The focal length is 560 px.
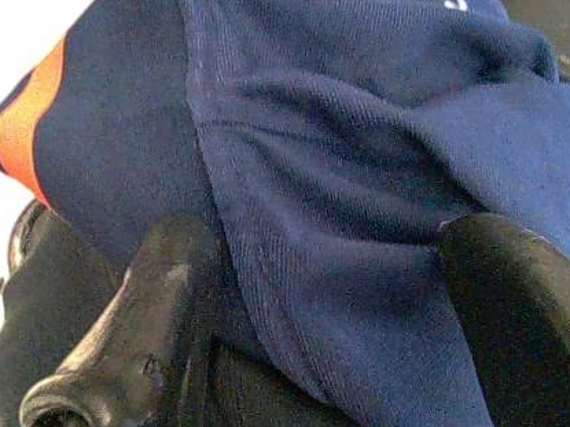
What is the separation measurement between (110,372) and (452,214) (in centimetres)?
7.5

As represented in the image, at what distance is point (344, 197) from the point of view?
11.7cm

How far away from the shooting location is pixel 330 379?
4.14 inches

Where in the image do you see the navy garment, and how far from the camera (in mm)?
[367,146], 121 mm

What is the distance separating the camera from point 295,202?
0.118 metres

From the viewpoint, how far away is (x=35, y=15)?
2.808 feet

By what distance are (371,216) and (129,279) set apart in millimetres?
56

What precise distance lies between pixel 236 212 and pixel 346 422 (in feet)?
0.151

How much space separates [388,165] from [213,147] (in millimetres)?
38

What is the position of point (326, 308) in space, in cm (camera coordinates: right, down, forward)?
(0.8, 1.8, 10.9)

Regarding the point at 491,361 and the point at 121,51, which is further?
the point at 121,51

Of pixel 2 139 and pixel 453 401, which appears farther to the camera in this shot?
pixel 2 139

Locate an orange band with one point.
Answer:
(28, 117)

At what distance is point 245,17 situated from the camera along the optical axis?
0.429 ft

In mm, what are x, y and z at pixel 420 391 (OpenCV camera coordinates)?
(25, 33, 106)

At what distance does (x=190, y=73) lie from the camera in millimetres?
127

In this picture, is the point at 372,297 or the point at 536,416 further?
the point at 372,297

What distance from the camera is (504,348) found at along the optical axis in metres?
0.082

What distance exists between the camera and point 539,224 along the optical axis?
4.63 inches
